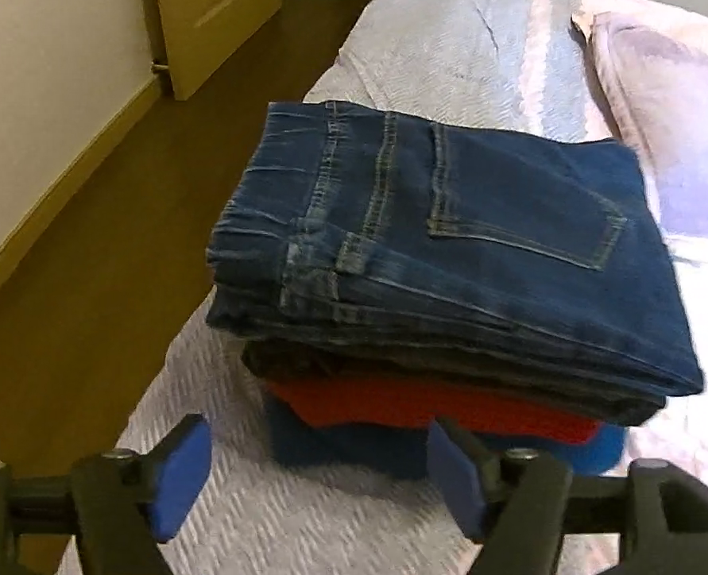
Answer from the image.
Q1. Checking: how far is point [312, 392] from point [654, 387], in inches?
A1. 9.0

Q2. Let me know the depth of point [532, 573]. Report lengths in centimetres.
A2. 6.6

